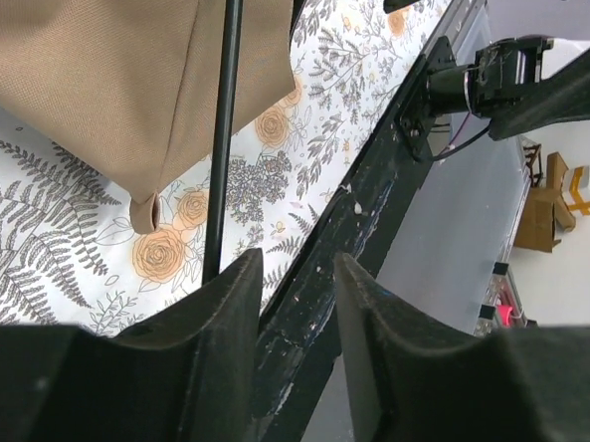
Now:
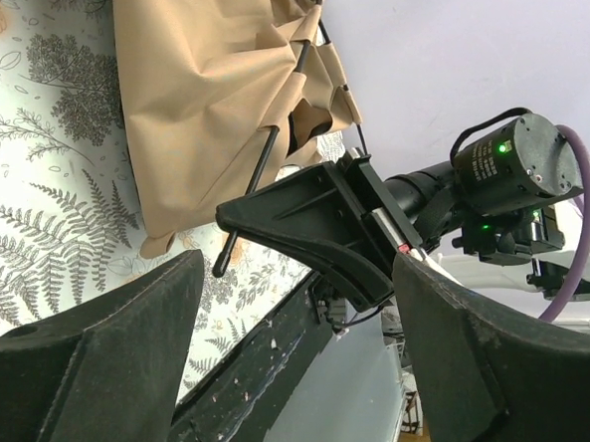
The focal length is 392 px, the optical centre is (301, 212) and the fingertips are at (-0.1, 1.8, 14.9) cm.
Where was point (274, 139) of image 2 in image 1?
out of view
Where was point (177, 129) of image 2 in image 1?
[57, 39]
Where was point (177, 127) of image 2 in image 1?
[54, 35]
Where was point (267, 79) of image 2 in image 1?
out of view
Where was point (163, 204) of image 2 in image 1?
[119, 171]
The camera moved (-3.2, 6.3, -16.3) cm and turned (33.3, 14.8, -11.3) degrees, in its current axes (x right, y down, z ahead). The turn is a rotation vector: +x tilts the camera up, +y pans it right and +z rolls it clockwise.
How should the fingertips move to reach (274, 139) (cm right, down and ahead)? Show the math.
Same point in image 1: out of view, so can't triangulate
Depth by eye ~ 32.1 cm
Right of the camera = (x - centre x) * depth / focal length = (274 - 301) * 32.1 / 392 = -2.2 cm
Down from the camera = (y - centre y) * depth / focal length = (139 - 212) * 32.1 / 392 = -6.0 cm
From the fingertips = (right, down, depth) - fingertips = (-2.2, -6.0, 32.1) - (-0.1, 1.8, 14.9) = (-2.1, -7.8, 17.2) cm
If I closed now, would that point be between the fingertips? no
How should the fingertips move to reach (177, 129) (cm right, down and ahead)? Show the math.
Same point in image 1: (57, 39)
Lens distortion: small
With the camera's turn undone = (57, 39) rotated by (-33.3, -14.8, 11.3) degrees = (-48, 210)
Parallax in x = -48 - 177 = -225 px
Pixels from centre = -48 - 301 = -349 px
Depth = (focal length * move right - pixels from centre * move ahead) / parallax = (392 * (-3.2) - (-349) * (-16.3)) / (-225) = (-1254.4 - 5688.7) / (-225) = -6943.1 / (-225) = 30.9 cm
Right of the camera = (x - centre x) * depth / focal length = (177 - 301) * 30.9 / 392 = -9.8 cm
Down from the camera = (y - centre y) * depth / focal length = (129 - 212) * 30.9 / 392 = -6.5 cm
From the fingertips = (right, down, depth) - fingertips = (-9.8, -6.5, 30.9) - (-0.1, 1.8, 14.9) = (-9.7, -8.3, 16.0) cm
If I closed now, would that point be between the fingertips? no
